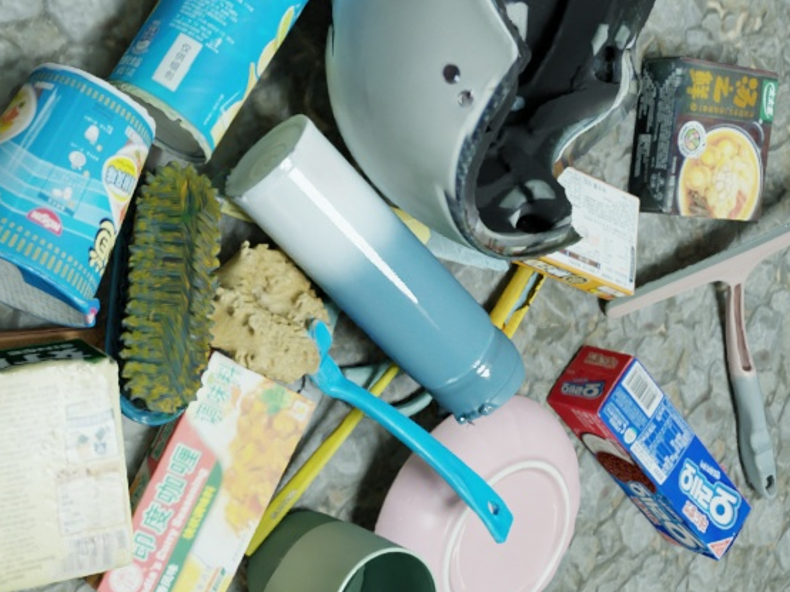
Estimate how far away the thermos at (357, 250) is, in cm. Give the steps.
Opposite edges: (254, 144), (509, 399)
True size across the view ≈ 21.6 cm
Size in pixels = sqrt((509 - 254)^2 + (399 - 144)^2) = 361 px
Focal length ≈ 1310 px
Distance from the camera = focal length * true size / size in pixels = 1310 * 21.6 / 361 = 78.4 cm
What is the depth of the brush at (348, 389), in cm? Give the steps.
Opposite edges: (252, 261), (252, 554)
True size across the view ≈ 17.6 cm
Size in pixels = 554 - 261 = 293 px
Distance from the camera = focal length * true size / size in pixels = 1310 * 17.6 / 293 = 78.7 cm
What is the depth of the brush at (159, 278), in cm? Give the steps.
Opposite edges: (177, 161), (149, 424)
True size across the view ≈ 14.6 cm
Size in pixels = sqrt((177 - 149)^2 + (424 - 161)^2) = 264 px
Distance from the camera = focal length * true size / size in pixels = 1310 * 14.6 / 264 = 72.4 cm
